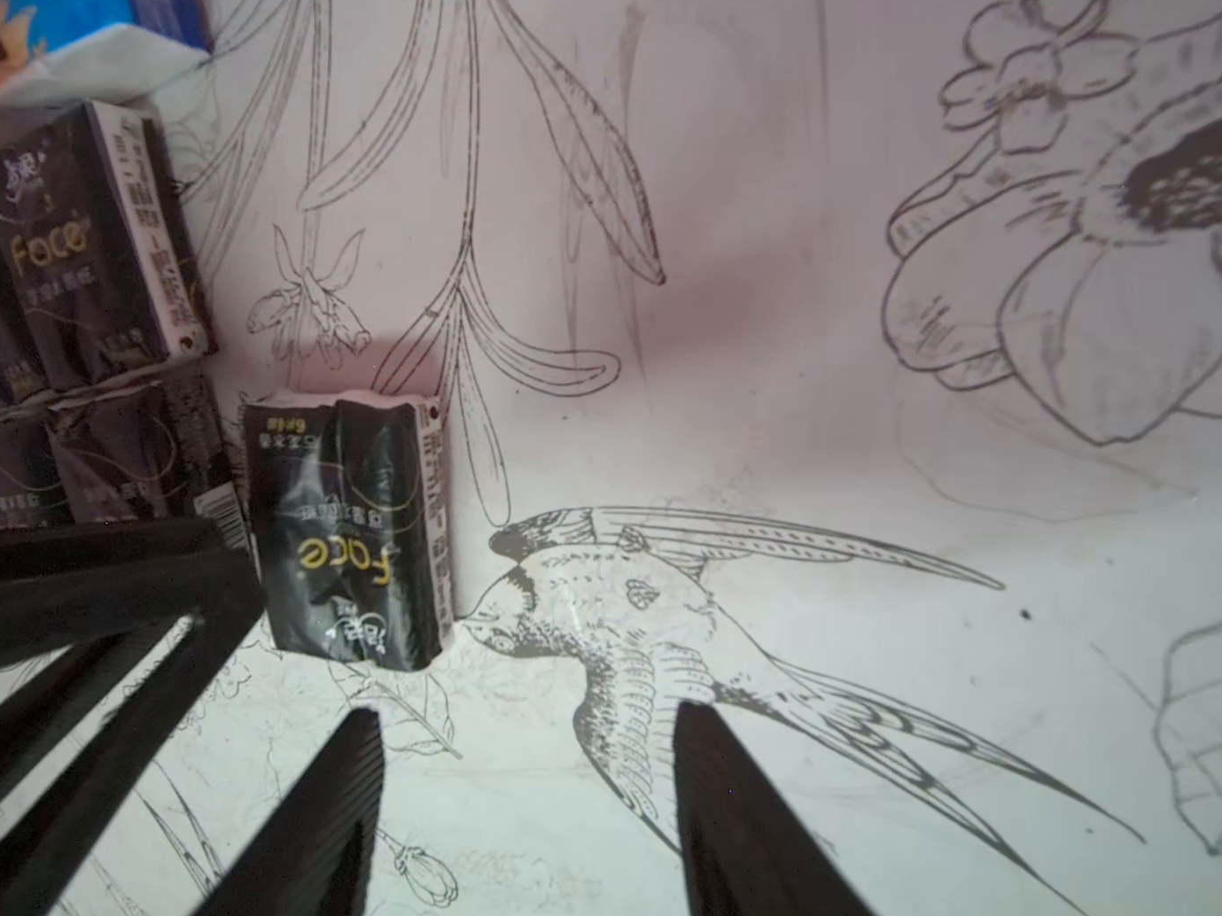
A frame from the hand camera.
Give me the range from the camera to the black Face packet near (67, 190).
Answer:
Around 15.3cm.
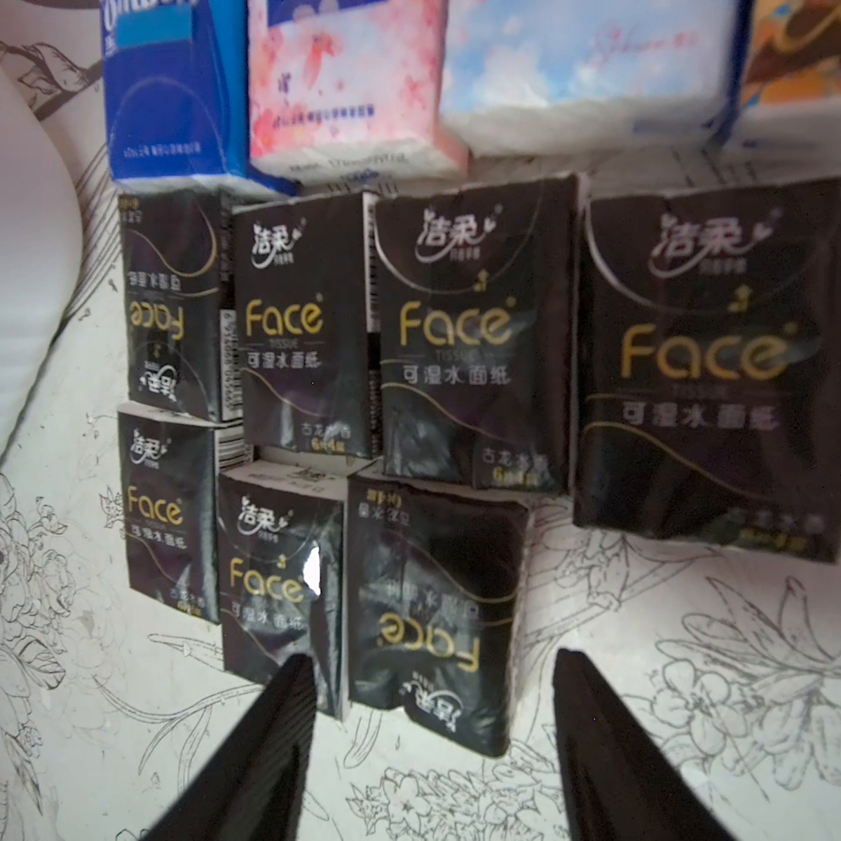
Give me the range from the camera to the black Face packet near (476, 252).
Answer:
Around 10.2cm.
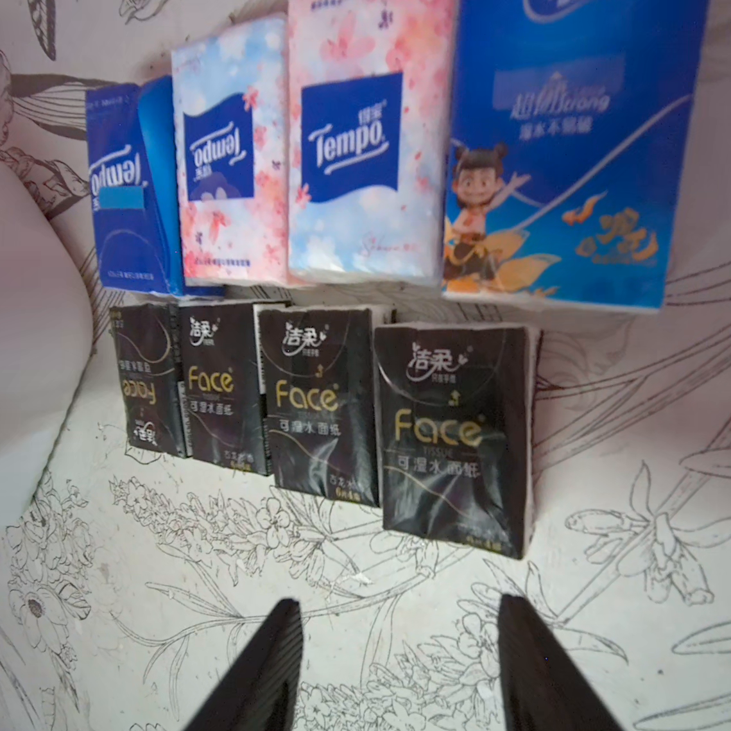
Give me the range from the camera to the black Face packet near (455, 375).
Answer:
Around 12.1cm.
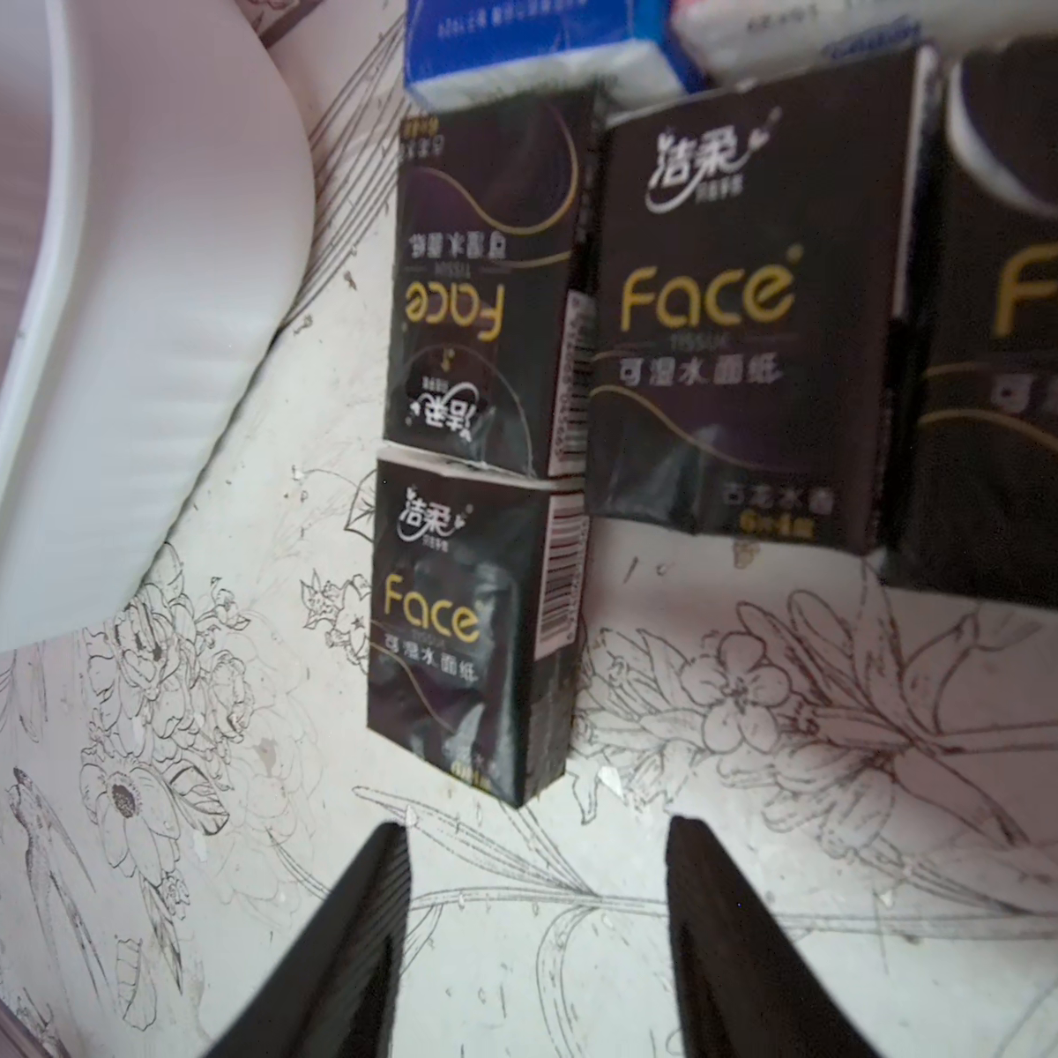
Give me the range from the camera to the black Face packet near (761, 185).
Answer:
Around 8.4cm.
